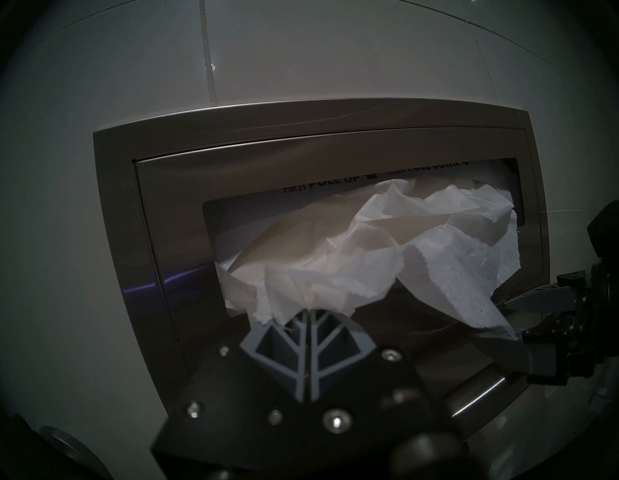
> Along the optical axis, what's the offset from the point at (243, 389) to the point at (126, 334) in mm? A rough figure will do.
75 millimetres
> Is the point at (261, 154) nearer the camera than the point at (478, 168) is?
Yes
> Looking at this photo, what's the depth of the point at (223, 218) in mm? A rough figure will do.
157 millimetres
> I'd like the distance from the camera to the point at (315, 129). [mm] A rough figure will do.
162 millimetres
> depth from camera for the point at (146, 314)
[mm] A rough figure will do.
135 millimetres
> How much is the distance from the point at (146, 314) to the point at (315, 129) in mm? A rough figure will do.
164 millimetres
